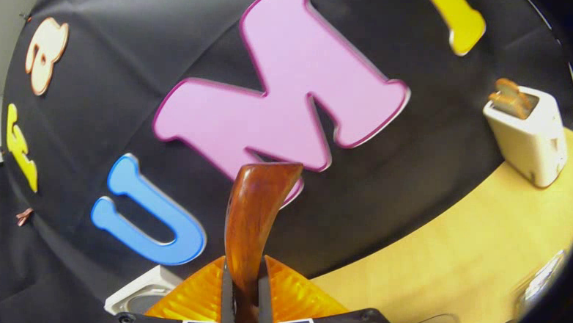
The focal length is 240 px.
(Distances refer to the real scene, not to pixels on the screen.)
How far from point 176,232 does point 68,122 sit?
404 mm

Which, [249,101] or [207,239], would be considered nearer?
[249,101]

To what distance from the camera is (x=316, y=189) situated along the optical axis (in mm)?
432

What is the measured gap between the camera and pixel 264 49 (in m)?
0.316

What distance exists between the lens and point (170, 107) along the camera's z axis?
0.353 metres

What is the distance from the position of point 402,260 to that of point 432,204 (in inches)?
6.63

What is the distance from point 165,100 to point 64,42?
1.240ft

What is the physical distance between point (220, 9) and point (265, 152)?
28.0cm

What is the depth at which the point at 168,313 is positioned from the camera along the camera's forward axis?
0.225ft

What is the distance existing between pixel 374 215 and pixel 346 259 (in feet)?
0.609

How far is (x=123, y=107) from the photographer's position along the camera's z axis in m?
0.356

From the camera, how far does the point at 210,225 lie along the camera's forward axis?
0.463 metres

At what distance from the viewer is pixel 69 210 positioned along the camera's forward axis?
0.445 m

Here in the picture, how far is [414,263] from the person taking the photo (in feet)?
1.481

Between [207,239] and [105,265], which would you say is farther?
[105,265]

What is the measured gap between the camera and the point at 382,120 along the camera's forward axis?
0.368 metres

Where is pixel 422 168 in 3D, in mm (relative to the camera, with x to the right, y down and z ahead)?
(282, 17, 426)

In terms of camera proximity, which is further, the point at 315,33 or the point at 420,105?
the point at 420,105

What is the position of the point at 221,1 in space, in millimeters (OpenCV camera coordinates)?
(-87, -291, 285)

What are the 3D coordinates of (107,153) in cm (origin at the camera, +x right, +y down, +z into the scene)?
(-37.6, -1.7, 39.3)

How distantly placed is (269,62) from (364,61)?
0.493 feet
